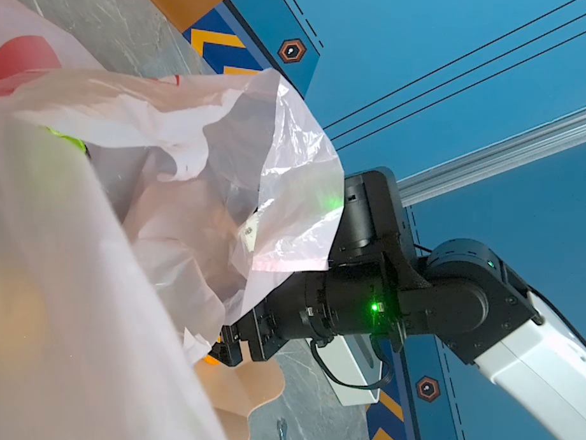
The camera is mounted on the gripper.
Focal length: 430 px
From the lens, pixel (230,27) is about 69 cm away.
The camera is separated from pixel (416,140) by 95 cm.
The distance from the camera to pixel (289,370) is 63 cm.
